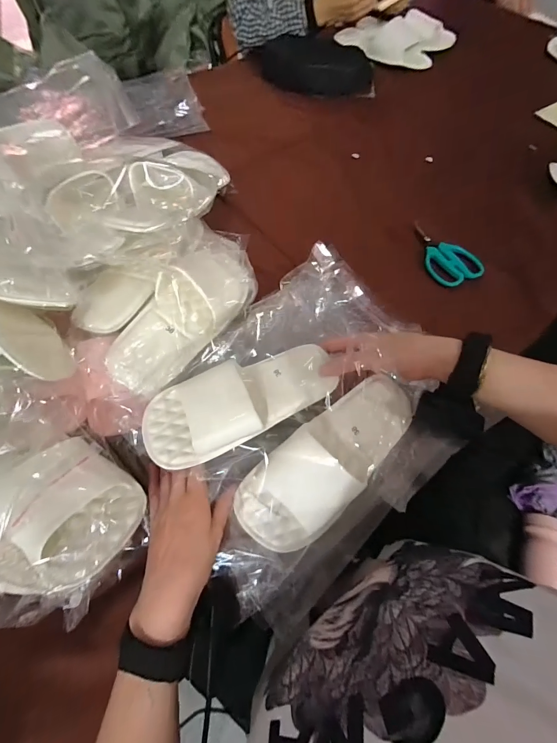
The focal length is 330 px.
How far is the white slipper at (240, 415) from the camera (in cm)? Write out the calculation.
Edges: (144, 445), (327, 357)
True span across the view ≈ 23.1 cm
Apparent span = √((327 − 144)² + (445 − 357)²) = 203 px
Distance from the camera = focal length × true span ÷ apparent span = 330 × 23.1 ÷ 203 = 37.6 cm
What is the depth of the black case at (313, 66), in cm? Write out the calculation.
Edges: (254, 59), (373, 70)
True span across the view ≈ 28.2 cm
Apparent span = √((373 − 254)² + (70 − 59)²) = 120 px
Distance from the camera = focal length × true span ÷ apparent span = 330 × 28.2 ÷ 120 = 77.5 cm
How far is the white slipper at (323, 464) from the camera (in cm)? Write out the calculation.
Edges: (402, 387), (251, 538)
True span across the view ≈ 22.8 cm
Apparent span = √((402 − 251)² + (538 − 387)²) = 214 px
Distance from the camera = focal length × true span ÷ apparent span = 330 × 22.8 ÷ 214 = 35.2 cm
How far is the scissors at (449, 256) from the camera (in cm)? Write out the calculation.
Edges: (414, 231), (484, 268)
True span across the view ≈ 13.0 cm
Apparent span = √((484 − 414)² + (268 − 231)²) = 79 px
Distance from the camera = focal length × true span ÷ apparent span = 330 × 13.0 ÷ 79 = 54.3 cm
